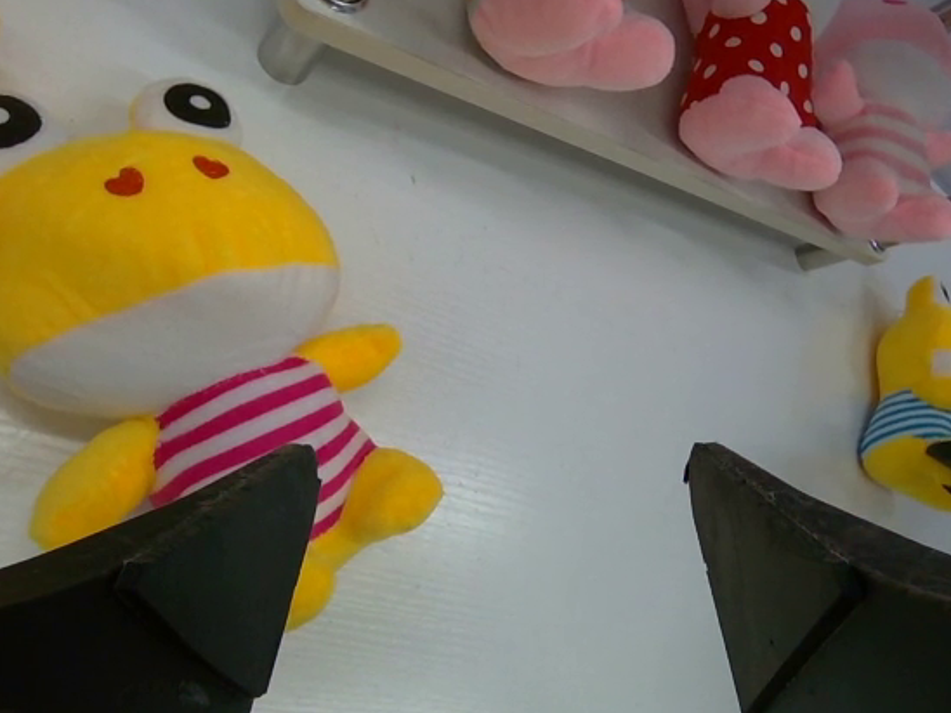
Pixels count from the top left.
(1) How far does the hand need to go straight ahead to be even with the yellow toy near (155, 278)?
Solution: 7.2cm
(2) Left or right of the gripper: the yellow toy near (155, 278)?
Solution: left
